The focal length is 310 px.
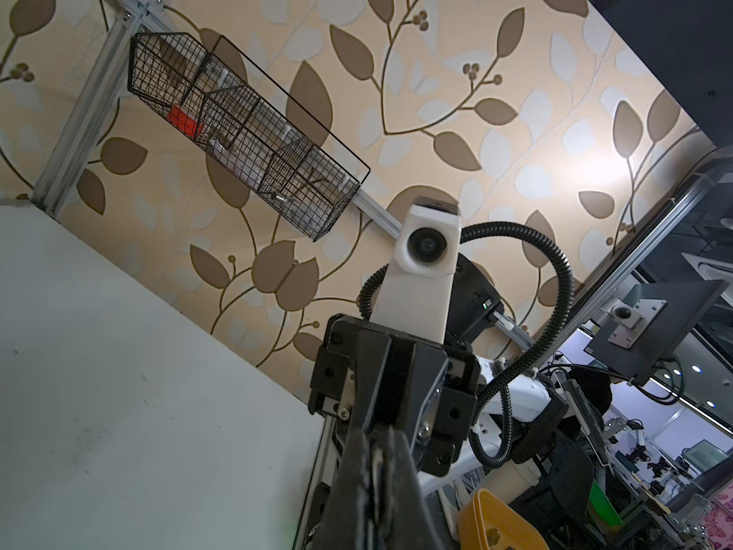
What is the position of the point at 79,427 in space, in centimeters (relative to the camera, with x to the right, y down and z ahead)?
(-35.2, 17.6, 39.2)

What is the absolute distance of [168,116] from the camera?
19.89 inches

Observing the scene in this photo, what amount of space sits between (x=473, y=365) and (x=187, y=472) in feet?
1.443

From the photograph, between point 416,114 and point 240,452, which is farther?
point 416,114

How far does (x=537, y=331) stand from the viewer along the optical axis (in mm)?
698

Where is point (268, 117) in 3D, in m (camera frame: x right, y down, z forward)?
(-0.187, -0.285, 0.601)

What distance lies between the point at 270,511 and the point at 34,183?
74.3cm

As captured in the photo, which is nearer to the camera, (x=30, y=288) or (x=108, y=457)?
(x=108, y=457)

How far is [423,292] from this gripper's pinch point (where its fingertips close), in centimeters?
10.8

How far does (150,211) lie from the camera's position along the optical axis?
27.04 inches

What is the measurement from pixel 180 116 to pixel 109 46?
0.259 metres

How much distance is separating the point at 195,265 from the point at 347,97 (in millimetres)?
475

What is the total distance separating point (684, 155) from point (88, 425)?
1.101 meters

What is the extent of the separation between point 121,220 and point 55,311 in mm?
272

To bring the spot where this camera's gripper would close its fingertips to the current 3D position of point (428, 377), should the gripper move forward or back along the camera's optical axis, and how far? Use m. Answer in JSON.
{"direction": "forward", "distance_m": 0.062}

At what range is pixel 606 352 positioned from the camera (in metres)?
0.678

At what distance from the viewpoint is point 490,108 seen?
0.599 meters

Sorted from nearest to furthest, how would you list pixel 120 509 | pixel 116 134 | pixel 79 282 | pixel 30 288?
pixel 120 509
pixel 30 288
pixel 79 282
pixel 116 134

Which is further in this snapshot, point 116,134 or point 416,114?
point 116,134

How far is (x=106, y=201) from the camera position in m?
0.687

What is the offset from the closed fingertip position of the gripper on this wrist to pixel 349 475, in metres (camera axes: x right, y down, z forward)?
(-0.007, -0.006, -0.020)

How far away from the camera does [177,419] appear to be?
0.478 meters

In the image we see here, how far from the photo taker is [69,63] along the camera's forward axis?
558mm

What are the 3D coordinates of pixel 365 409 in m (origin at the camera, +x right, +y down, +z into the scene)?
(0.000, 0.055, 0.135)

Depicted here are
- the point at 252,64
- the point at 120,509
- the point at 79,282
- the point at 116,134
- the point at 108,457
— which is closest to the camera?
the point at 120,509

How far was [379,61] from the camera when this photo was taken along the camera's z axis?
1.941 ft

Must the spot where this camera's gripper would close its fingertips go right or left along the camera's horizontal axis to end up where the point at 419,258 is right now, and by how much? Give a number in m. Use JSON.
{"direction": "right", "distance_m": 0.028}
